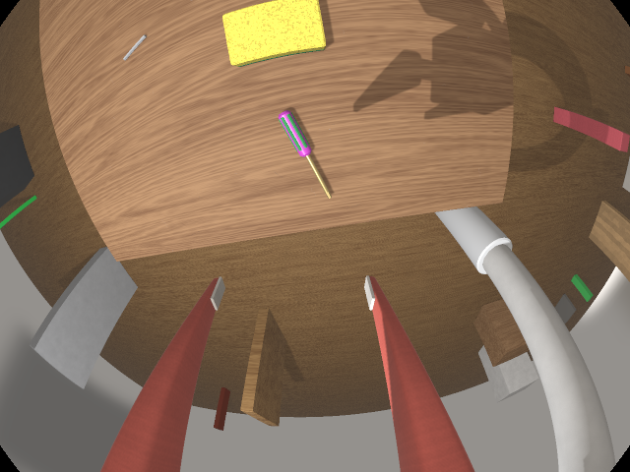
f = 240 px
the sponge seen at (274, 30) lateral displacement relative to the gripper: left 1.1 inches
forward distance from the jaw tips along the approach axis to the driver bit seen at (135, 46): 8.2 inches
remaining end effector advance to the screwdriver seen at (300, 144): 7.8 inches
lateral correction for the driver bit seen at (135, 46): left
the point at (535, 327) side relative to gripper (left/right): right
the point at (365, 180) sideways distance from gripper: right 3.2 inches
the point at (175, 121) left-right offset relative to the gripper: left 6.8 inches
